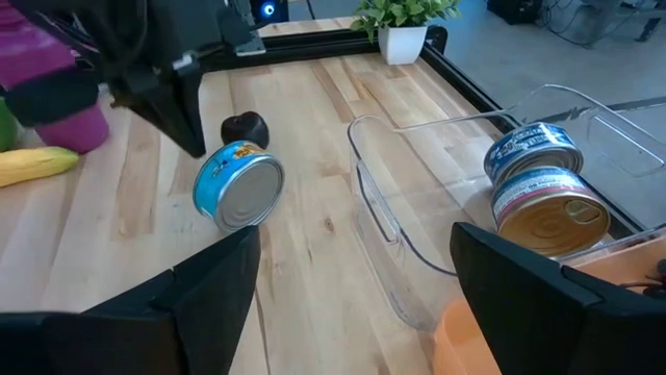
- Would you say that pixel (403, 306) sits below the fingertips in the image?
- Yes
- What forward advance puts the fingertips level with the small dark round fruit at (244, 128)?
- 28.6 centimeters
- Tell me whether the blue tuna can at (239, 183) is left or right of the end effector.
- Left
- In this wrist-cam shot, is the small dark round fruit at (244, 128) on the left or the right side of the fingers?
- Left
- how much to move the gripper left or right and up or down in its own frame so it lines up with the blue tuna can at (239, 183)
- Left: 9.0 centimeters and down: 4.6 centimeters
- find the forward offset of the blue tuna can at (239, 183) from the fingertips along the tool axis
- 17.7 centimeters
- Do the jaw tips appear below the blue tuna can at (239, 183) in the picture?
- Yes
